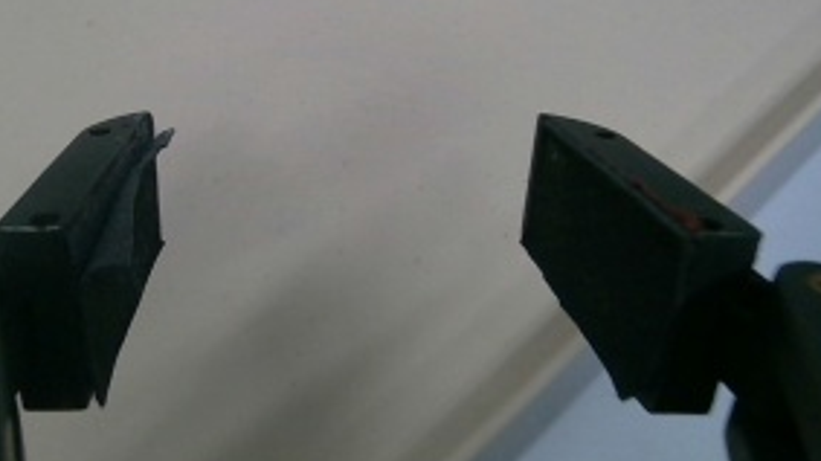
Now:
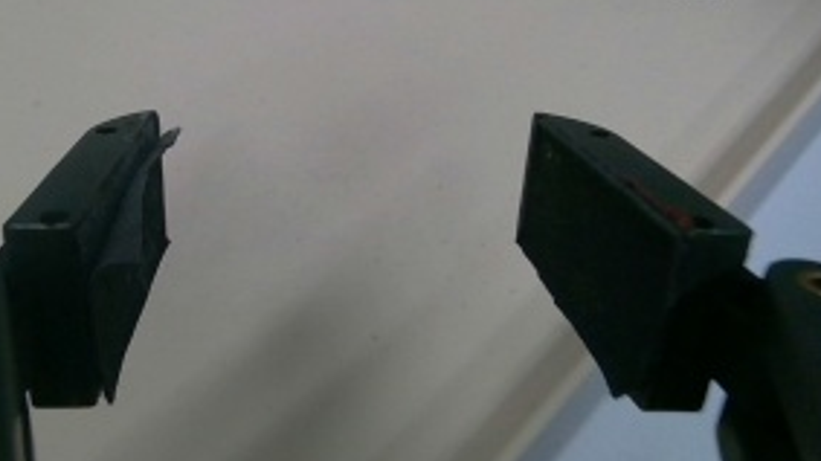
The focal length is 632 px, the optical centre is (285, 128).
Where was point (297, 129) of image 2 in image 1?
[346, 61]
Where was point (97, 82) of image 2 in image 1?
[150, 6]
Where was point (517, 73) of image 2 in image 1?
[567, 21]
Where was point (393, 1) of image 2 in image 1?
out of view
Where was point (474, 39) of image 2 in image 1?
out of view
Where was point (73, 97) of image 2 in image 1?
[127, 19]
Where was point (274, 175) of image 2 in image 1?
[322, 103]
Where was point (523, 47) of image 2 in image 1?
out of view
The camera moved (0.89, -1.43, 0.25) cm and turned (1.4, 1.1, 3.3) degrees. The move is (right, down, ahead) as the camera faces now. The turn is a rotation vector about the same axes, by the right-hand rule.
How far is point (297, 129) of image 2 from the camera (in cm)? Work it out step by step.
Match in image 1: (346, 61)
Lens distortion: small
Corrected for the turn = (346, 61) rotated by (-1.4, -1.1, -3.3) degrees = (330, 74)
Disparity in y = 74 − 129 = -55 px
Pixels from centre = 74 − 128 = -54 px
Depth = (focal length × move down − pixels from centre × move ahead) / disparity = (632 × (-1.43) − (-54) × 0.25) / (-55) = (-903.76 − (-13.5)) / (-55) = -890.26 / (-55) = 16.2 cm
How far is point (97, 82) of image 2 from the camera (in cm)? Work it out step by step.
Match in image 1: (150, 6)
Lens distortion: small
Corrected for the turn = (150, 6) rotated by (-1.4, -1.1, -3.3) degrees = (131, 30)
Disparity in y = 30 − 82 = -52 px
Pixels from centre = 30 − 128 = -98 px
Depth = (focal length × move down − pixels from centre × move ahead) / disparity = (632 × (-1.43) − (-98) × 0.25) / (-52) = (-903.76 − (-24.5)) / (-52) = -879.26 / (-52) = 16.9 cm
